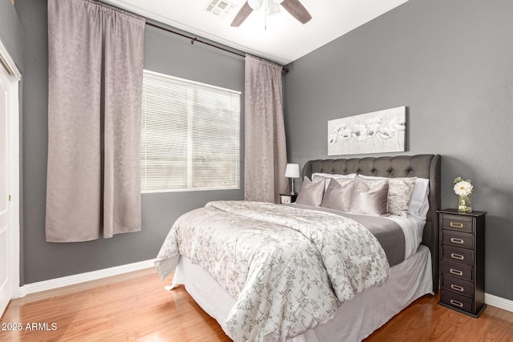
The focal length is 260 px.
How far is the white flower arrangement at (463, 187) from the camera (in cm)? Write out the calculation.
Opposite edges: (453, 187), (473, 187)
True size: about 17.3 cm
Size in the image = 473 - 453 = 20 px
Depth = focal length * true size / size in the image = 260 * 17.3 / 20 = 224.9 cm
